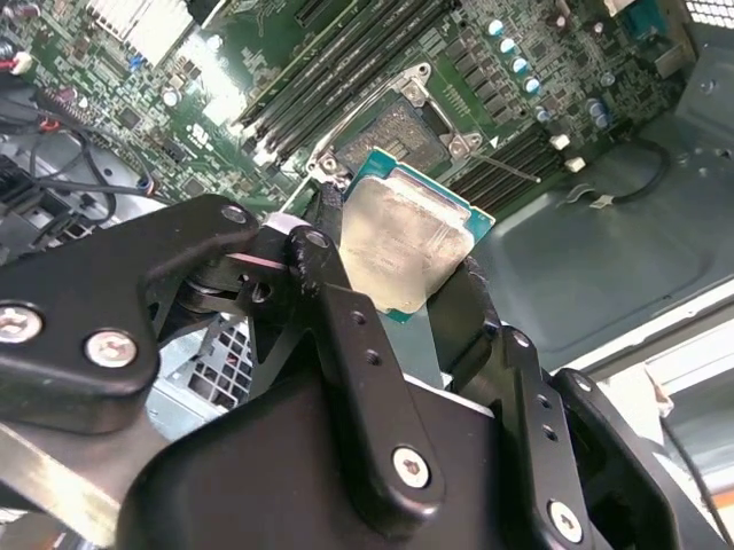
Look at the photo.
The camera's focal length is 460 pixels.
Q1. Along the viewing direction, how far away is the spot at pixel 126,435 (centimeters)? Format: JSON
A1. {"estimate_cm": 6.0}

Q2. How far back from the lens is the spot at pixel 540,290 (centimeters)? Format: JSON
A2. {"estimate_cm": 26.3}

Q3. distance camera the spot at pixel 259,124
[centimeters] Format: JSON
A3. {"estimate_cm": 28.9}

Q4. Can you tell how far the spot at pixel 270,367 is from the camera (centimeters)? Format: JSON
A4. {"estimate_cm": 9.9}

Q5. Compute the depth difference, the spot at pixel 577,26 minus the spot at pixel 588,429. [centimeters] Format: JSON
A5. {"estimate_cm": 15.6}

